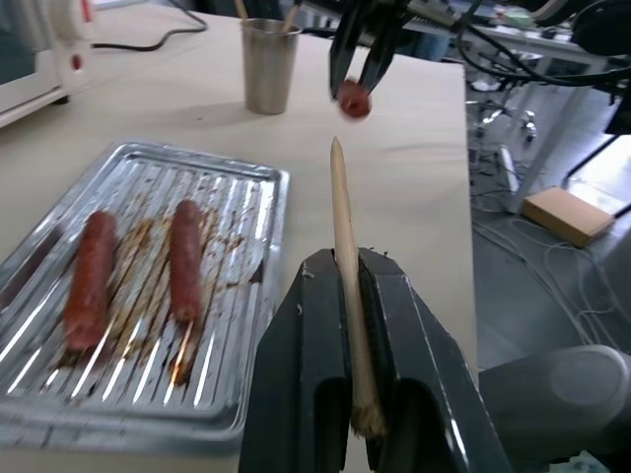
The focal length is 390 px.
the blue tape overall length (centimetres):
no blue tape visible
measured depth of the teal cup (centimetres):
not in the image
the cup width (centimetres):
5
